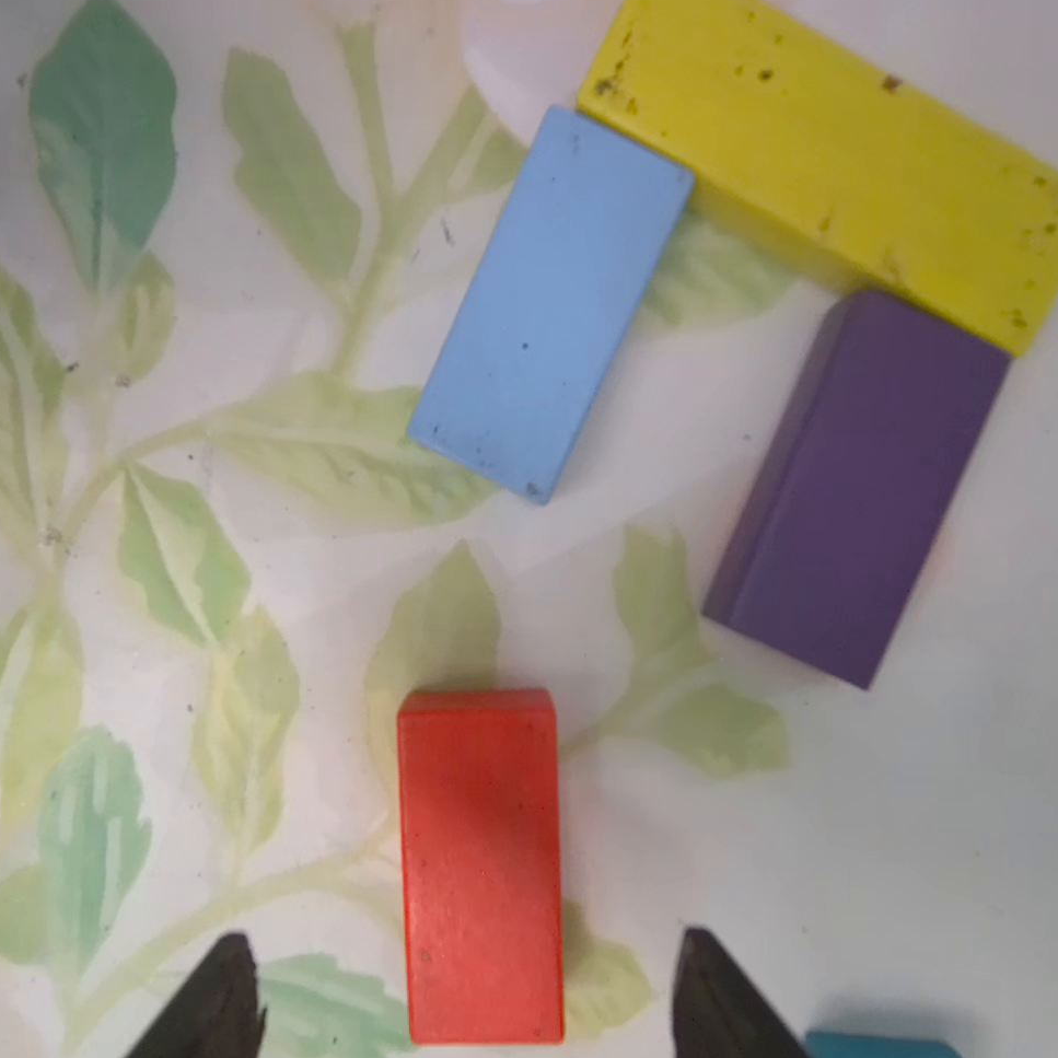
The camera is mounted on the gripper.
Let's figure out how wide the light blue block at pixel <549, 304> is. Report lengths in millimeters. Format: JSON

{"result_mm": 28}

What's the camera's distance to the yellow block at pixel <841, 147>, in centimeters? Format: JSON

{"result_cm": 12.6}

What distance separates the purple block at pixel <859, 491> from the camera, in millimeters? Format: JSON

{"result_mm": 129}

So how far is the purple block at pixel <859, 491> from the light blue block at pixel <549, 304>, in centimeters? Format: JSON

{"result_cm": 6.2}

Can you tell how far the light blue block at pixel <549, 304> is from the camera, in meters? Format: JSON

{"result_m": 0.130}

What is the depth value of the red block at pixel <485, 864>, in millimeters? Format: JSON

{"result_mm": 133}

